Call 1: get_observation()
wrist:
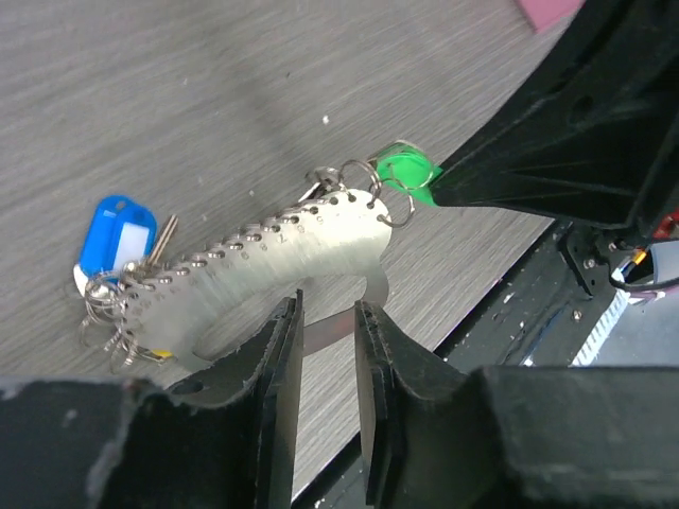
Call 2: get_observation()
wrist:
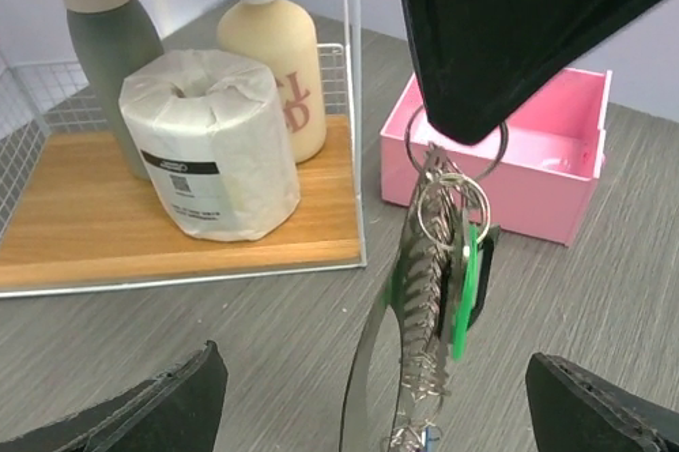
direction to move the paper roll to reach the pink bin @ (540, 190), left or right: right
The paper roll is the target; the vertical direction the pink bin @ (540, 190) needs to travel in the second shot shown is up.
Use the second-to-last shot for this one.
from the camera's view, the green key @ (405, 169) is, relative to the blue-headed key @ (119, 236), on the right.
